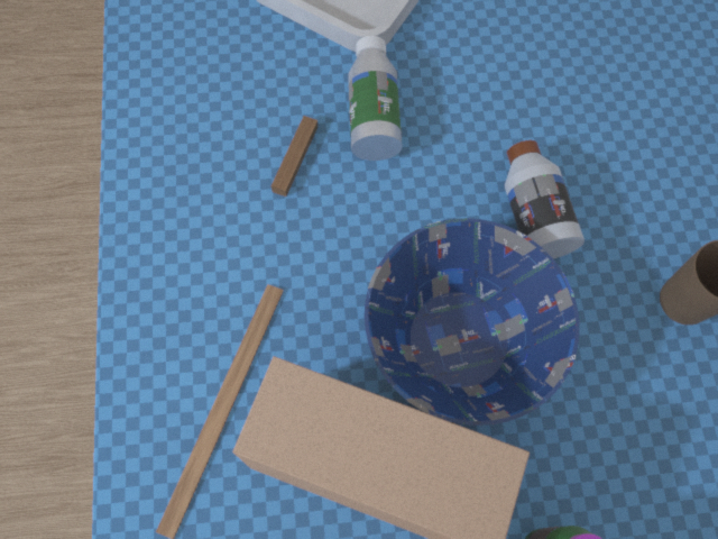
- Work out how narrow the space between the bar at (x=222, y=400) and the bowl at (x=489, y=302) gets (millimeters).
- ~100 millimeters.
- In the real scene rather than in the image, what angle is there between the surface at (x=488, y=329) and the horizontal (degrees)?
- ~0 degrees.
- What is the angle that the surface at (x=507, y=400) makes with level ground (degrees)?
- ~59 degrees.
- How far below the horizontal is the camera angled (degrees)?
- ~69 degrees.
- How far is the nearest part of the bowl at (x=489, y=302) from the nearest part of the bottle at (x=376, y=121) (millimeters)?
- ~107 millimeters.
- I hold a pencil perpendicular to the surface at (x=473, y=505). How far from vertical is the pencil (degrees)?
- ~0 degrees.
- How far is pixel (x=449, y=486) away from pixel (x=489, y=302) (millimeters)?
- ~213 millimeters.
